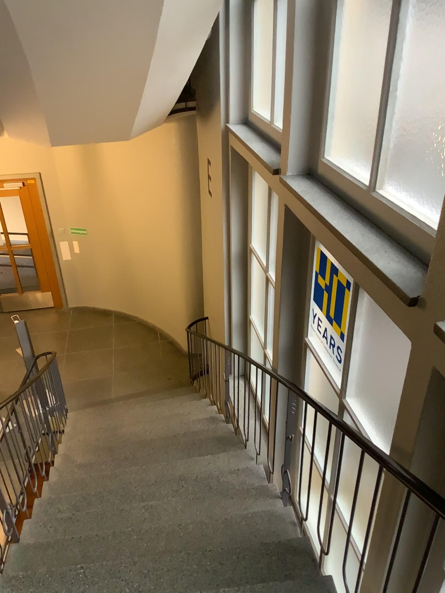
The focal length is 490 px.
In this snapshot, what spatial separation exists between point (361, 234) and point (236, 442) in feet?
8.80

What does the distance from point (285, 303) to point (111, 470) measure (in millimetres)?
1848

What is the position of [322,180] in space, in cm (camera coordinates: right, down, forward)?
(57, -62, 280)

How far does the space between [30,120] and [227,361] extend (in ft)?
9.04

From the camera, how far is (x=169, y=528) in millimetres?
2824

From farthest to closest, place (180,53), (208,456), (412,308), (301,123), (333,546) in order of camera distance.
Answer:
(208,456) > (180,53) > (301,123) > (333,546) > (412,308)

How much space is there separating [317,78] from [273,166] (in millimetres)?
635

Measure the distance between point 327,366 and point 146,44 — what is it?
2247mm

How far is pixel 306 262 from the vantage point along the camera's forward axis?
3.24 m

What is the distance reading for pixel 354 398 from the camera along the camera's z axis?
281 centimetres

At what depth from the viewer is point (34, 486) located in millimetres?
3369

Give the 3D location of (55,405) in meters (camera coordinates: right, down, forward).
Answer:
(-1.64, 1.14, 4.87)

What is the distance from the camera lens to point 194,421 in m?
4.94

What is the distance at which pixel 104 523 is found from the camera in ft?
9.57

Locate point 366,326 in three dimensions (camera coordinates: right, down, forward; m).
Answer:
(0.76, 0.19, 2.58)

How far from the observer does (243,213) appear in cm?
485

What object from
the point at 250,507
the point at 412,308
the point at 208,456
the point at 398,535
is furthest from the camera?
the point at 208,456

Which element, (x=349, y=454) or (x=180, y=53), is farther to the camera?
(x=180, y=53)

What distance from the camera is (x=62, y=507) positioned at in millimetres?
3176

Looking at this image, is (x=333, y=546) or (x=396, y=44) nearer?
(x=396, y=44)

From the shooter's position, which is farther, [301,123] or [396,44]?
[301,123]

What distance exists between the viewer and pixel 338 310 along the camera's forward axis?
111 inches

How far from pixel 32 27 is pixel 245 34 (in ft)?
6.67
